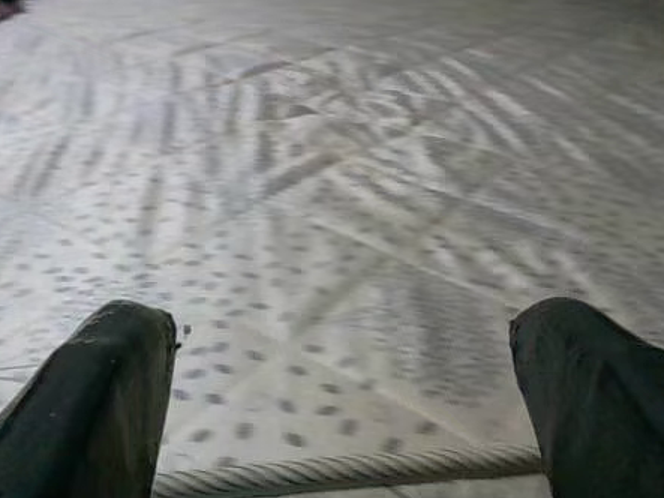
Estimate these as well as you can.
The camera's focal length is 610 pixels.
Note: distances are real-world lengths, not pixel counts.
the point at (x=399, y=75) to the point at (x=583, y=192) dist: 11.1 inches
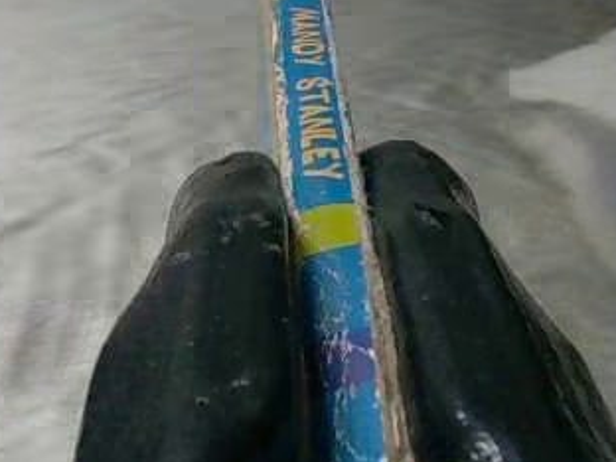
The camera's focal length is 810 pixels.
the point at (x=119, y=70) to the point at (x=255, y=364) dist: 40.1 inches
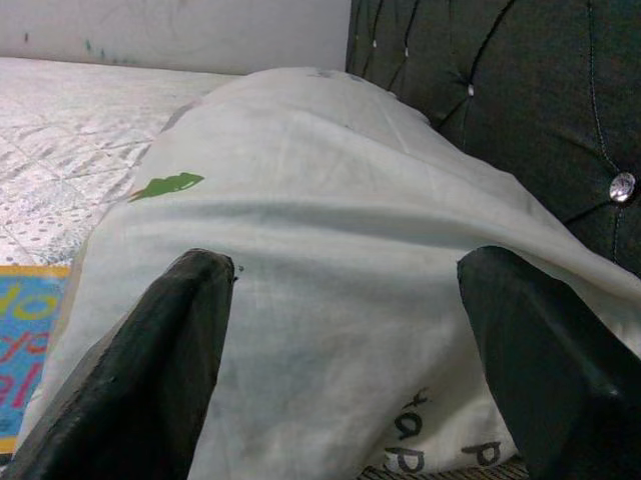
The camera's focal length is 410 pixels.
the point at (x=335, y=405) to the point at (x=22, y=412) dist: 8.5 inches
